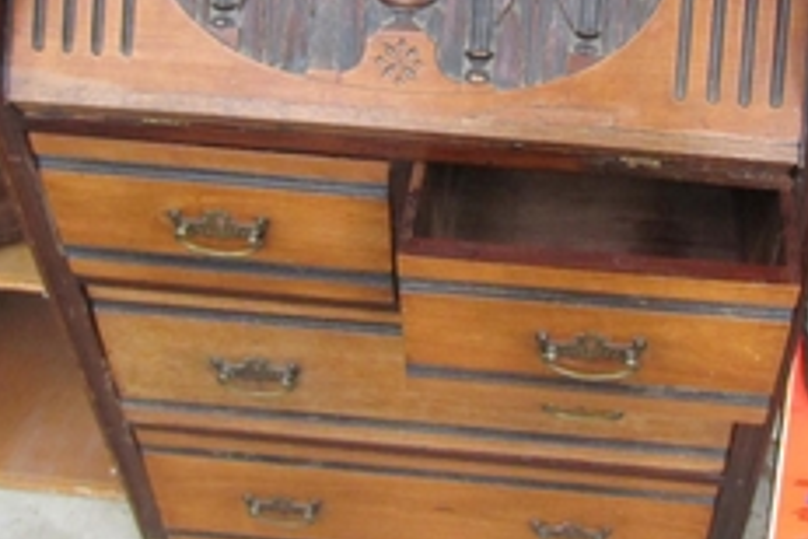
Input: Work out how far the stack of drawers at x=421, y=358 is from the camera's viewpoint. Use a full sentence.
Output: The estimated depth of the stack of drawers at x=421, y=358 from the camera is 1.44 meters.
